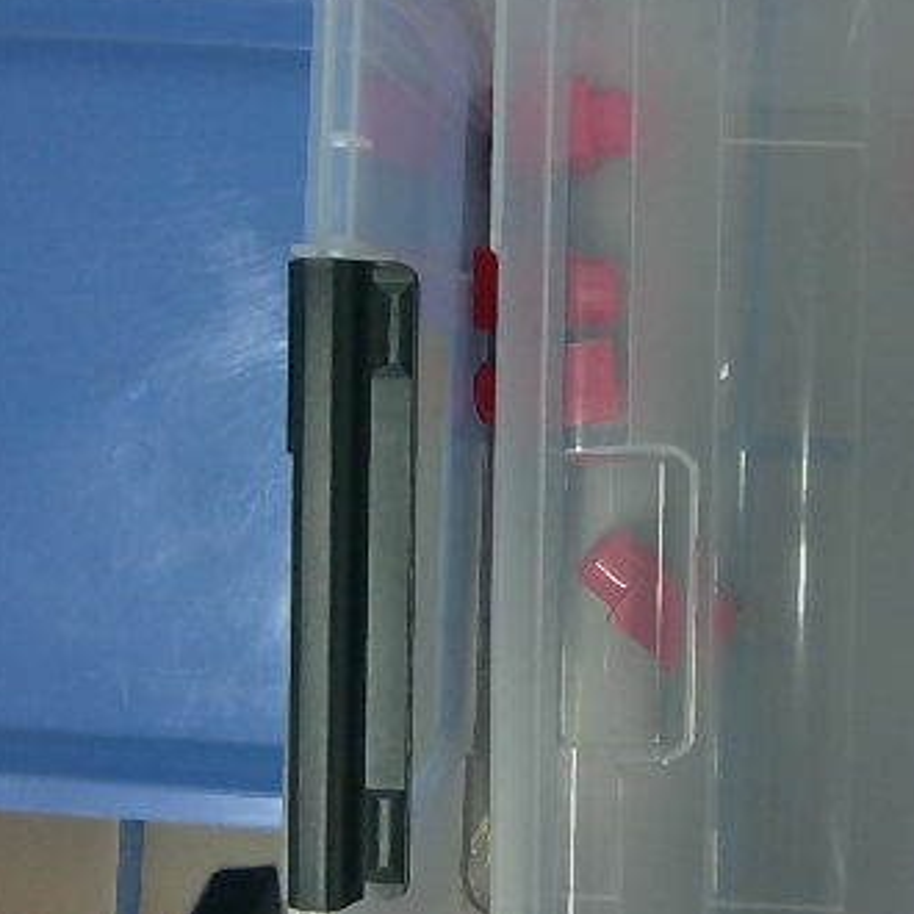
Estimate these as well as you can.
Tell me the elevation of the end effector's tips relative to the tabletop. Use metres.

0.354 metres

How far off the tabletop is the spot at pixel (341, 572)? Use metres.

0.177 metres

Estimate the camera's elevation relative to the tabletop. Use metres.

0.512 metres

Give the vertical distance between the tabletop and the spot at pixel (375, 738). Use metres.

0.171 metres

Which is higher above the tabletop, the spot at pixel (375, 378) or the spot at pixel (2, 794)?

the spot at pixel (375, 378)

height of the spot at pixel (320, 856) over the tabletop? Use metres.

0.178 metres

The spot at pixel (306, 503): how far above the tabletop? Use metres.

0.179 metres

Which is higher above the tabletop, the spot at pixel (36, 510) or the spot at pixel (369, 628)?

the spot at pixel (369, 628)

